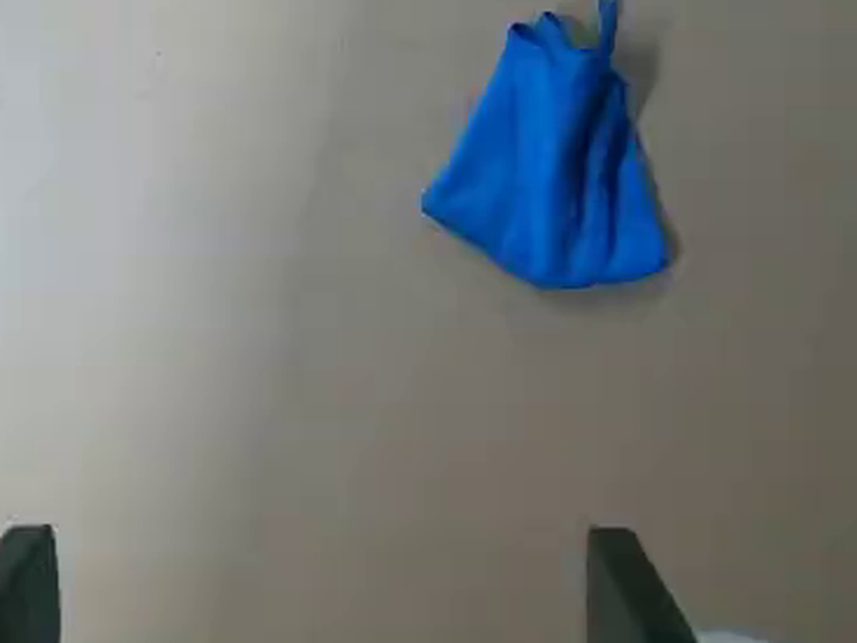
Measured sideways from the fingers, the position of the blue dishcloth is 4 in right.
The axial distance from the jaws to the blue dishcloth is 16 in.
